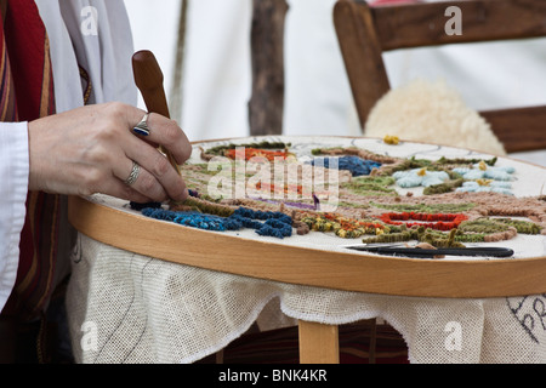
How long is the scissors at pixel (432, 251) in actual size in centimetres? About 11.2 cm
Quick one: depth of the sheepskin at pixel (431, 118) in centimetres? About 133.9 cm
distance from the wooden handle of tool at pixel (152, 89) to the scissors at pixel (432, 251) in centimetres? About 24.6 cm
